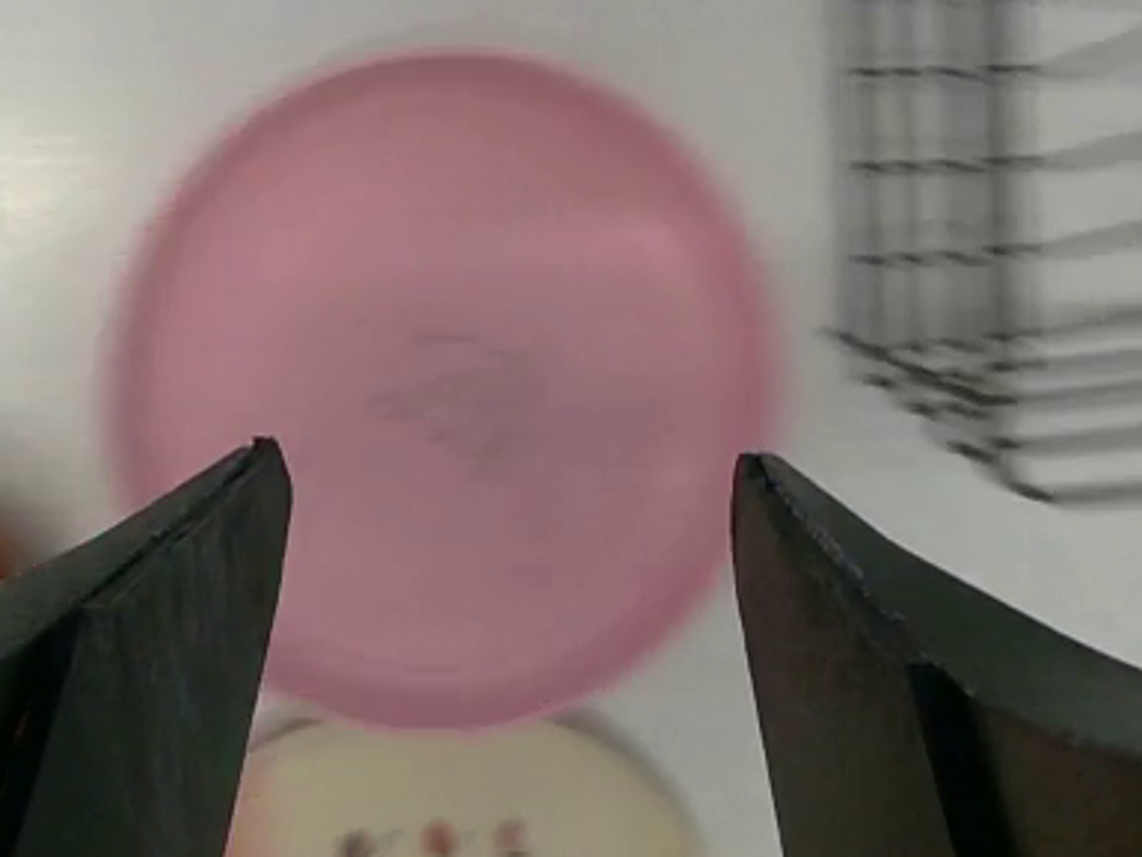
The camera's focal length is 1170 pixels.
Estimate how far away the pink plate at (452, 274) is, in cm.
35.7
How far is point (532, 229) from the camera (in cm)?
36.0
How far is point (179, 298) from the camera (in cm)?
33.0
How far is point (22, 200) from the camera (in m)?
0.319
